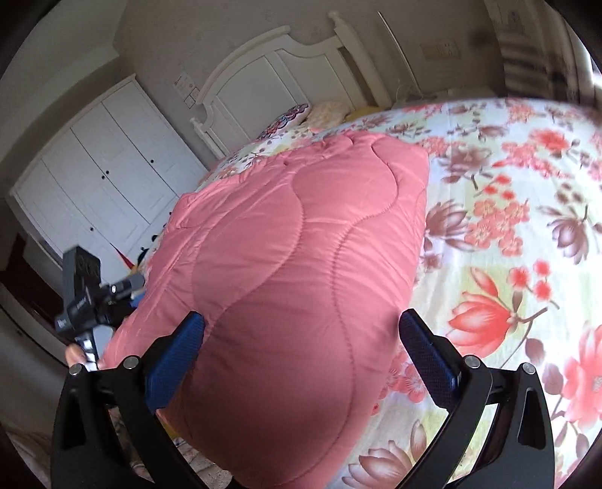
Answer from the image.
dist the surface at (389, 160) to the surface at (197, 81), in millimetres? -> It comes to 1849 mm.
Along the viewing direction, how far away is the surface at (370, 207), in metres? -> 0.139 m, roughly.
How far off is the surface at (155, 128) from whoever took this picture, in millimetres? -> Estimated at 1688 mm.
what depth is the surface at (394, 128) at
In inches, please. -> Its depth is about 14.2 in.
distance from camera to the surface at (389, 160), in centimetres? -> About 17.2 cm.
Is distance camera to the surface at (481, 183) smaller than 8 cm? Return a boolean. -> False
